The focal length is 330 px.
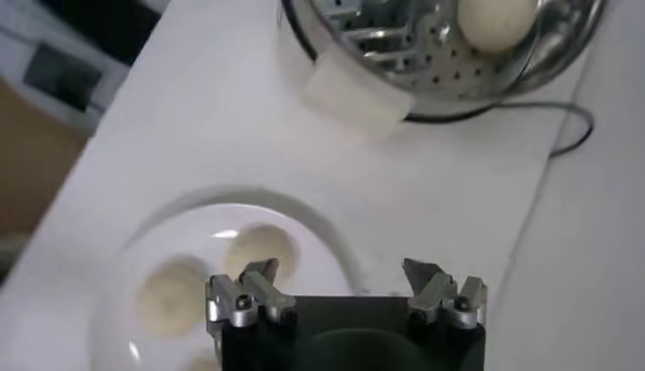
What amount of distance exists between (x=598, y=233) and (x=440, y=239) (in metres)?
0.26

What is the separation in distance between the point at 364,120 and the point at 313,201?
120mm

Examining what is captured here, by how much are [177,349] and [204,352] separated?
3.1 cm

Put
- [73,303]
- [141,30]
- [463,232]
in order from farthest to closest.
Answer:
1. [141,30]
2. [463,232]
3. [73,303]

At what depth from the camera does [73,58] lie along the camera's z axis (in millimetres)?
850

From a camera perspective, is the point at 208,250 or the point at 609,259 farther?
the point at 609,259

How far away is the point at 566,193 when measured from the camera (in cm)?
49.0

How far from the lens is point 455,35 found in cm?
33.1

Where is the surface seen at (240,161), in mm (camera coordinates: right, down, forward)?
(-108, -32, 417)

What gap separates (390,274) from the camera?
0.44m

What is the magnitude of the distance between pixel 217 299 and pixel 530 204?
476 mm

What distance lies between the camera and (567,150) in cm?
49.6

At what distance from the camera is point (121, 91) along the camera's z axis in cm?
40.8

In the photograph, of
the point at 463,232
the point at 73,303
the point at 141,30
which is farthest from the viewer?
the point at 141,30

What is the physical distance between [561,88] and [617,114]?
0.10 metres

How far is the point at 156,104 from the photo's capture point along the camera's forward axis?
410mm

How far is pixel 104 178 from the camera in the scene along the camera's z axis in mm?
392

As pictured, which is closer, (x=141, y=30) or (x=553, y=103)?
(x=553, y=103)

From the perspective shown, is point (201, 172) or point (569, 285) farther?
point (569, 285)

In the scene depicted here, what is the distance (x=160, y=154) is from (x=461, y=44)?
0.36m

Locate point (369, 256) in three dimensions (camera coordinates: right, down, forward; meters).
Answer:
(0.057, 0.092, 0.436)

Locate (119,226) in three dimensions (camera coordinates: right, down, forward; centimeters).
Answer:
(-24.7, 4.7, 39.1)

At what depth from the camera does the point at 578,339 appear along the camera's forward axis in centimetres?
47.8
